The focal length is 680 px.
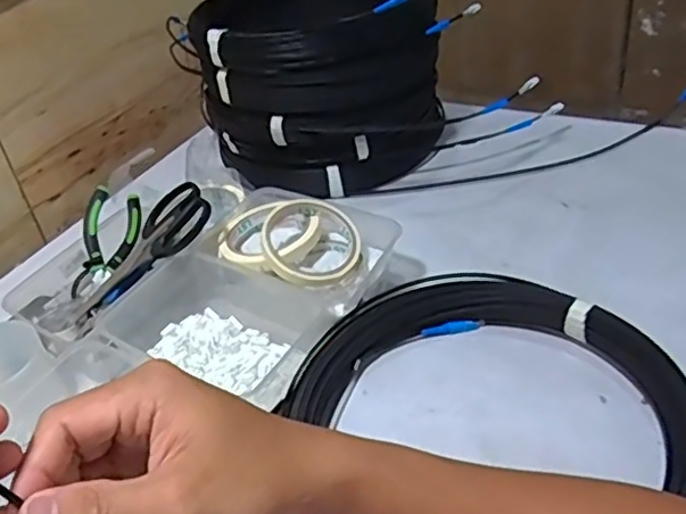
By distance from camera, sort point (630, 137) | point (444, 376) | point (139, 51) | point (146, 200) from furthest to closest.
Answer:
point (139, 51), point (630, 137), point (146, 200), point (444, 376)

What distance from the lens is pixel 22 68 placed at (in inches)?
33.60

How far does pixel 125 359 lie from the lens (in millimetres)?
550

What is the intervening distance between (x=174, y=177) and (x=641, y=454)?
0.474 metres

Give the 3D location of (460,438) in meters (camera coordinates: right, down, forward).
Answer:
(0.088, 0.137, 0.530)

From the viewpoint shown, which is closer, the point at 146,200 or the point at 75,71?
the point at 146,200

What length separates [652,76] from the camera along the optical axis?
134.3cm

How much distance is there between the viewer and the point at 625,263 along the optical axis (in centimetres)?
67.0

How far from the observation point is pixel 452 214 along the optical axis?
0.744 m

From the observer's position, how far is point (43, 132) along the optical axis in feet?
2.940

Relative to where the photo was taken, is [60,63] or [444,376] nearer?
[444,376]

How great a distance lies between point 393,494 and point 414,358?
11.29 inches

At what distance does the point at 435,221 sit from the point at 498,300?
165mm

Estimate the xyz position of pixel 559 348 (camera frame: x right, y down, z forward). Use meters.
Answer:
(0.177, 0.075, 0.581)

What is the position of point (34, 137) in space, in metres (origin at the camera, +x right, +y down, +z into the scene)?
(-0.413, -0.161, 0.887)

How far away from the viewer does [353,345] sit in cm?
58.4

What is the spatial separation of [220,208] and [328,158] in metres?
0.134

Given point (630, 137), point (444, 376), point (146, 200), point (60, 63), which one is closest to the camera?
point (444, 376)

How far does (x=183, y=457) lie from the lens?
27.1 centimetres

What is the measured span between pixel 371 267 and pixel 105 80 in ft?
1.838

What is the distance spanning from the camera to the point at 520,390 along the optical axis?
556 millimetres

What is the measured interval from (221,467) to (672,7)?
126.7 centimetres
